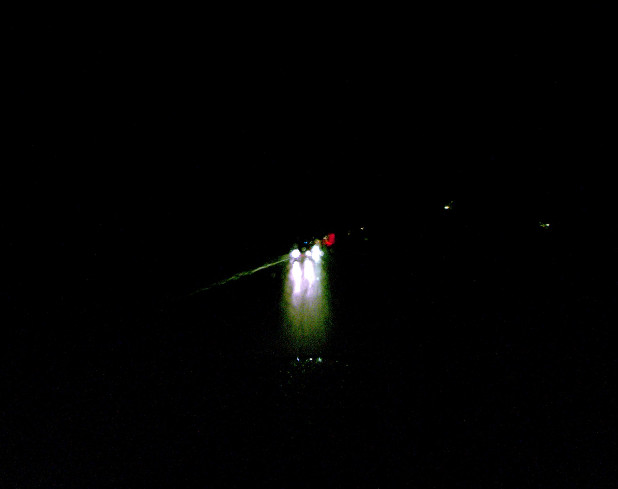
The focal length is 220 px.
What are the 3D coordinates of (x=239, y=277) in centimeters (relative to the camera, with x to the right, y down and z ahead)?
(-393, 168, 1210)

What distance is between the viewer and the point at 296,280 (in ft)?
35.5

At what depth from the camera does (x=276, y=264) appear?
2061 centimetres

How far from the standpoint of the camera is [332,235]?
79.9 metres

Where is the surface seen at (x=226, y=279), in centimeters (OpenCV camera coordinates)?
(-449, 174, 1158)

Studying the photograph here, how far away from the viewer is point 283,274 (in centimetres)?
1317

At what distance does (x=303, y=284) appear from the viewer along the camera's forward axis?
942 cm

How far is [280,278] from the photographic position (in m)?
11.8

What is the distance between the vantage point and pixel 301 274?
500 inches

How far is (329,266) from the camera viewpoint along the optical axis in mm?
16365

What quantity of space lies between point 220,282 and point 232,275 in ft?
9.04

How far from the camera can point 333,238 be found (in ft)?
262

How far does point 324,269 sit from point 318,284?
19.1 ft

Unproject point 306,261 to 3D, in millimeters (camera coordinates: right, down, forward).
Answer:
(-413, 1521, 22812)

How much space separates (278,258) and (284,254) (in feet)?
26.9
